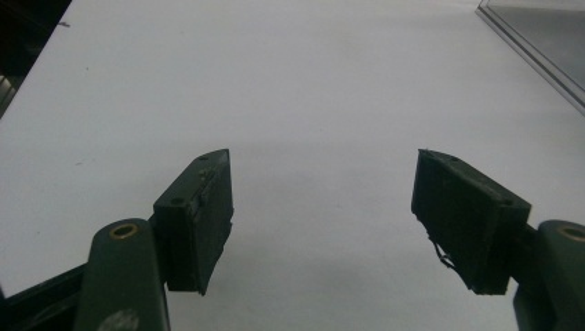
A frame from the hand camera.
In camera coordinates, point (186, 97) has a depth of 18.6 centimeters.
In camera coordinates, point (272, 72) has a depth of 21.6 centimeters.
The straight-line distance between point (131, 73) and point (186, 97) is 4.3 centimeters.
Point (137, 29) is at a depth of 22.7 centimeters.
